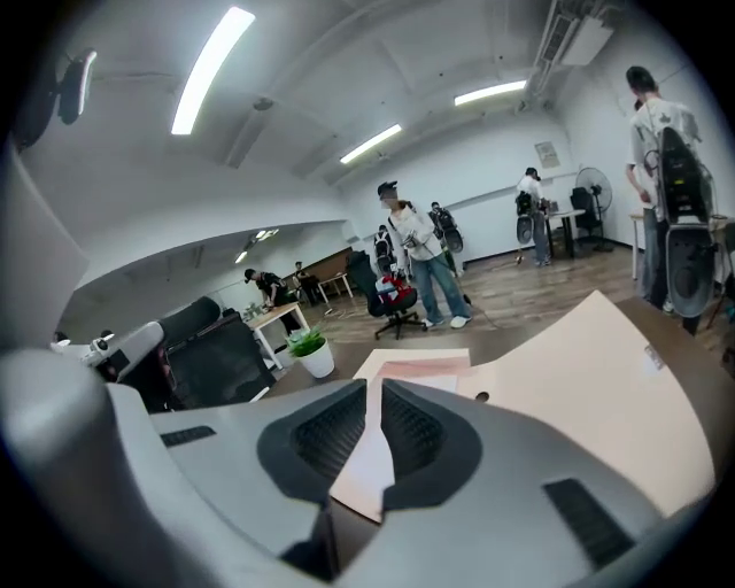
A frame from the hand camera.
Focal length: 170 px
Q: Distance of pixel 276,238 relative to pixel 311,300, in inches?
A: 123.2 in
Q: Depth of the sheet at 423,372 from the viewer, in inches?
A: 14.8 in
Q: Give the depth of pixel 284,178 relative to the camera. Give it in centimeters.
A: 309.5 cm
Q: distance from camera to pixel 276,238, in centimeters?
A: 652.1 cm
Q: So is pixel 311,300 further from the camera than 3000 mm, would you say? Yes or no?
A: yes
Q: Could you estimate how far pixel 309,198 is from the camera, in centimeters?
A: 364.8 cm
